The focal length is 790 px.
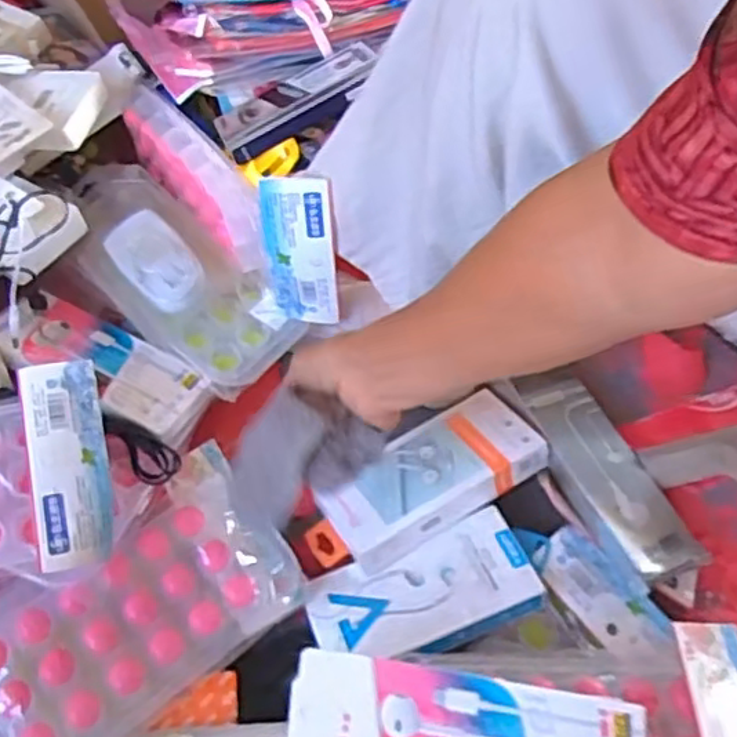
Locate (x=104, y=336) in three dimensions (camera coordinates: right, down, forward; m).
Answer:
(-0.231, -0.030, 0.672)

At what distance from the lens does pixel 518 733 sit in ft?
1.674

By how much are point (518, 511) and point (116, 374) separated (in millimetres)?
348

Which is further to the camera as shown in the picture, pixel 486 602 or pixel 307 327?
pixel 307 327

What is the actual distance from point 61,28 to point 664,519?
786 millimetres

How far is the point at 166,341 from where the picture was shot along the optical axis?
670 mm

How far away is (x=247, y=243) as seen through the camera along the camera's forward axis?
2.200 ft

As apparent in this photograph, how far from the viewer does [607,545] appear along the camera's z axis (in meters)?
0.660

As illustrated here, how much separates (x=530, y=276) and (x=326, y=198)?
0.838 feet

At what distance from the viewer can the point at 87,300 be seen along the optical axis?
696 millimetres

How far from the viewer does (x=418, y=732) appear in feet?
1.663

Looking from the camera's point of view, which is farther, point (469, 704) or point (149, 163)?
point (149, 163)

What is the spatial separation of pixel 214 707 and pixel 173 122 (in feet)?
1.548

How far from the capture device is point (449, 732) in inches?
20.02

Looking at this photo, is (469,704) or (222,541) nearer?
(469,704)

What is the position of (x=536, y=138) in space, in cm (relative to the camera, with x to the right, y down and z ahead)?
(8.3, -11.6, 38.8)

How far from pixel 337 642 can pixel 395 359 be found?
0.836 feet

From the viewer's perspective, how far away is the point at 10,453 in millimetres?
559

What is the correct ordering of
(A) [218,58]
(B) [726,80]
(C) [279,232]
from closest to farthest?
(B) [726,80], (C) [279,232], (A) [218,58]

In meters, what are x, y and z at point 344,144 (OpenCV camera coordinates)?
(-0.018, -0.159, 0.540)

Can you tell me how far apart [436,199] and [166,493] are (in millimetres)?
334

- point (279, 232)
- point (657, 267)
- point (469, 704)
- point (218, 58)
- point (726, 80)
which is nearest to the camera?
point (726, 80)

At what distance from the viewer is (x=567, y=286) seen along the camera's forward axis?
0.351m
